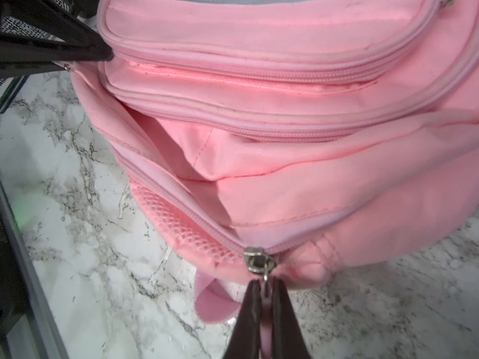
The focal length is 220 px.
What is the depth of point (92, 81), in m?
0.150
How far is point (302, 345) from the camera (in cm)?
6.2
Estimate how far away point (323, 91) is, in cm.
10.9
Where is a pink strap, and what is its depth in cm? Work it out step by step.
Location: (215, 306)
Edges: (194, 283), (227, 319)
Size in the image = √((227 - 194)² + (319 - 283)²) = 49 px
True size ≈ 2.9 cm
Depth = focal length · true size / size in the image = 220 · 2.9 / 49 = 13.0 cm
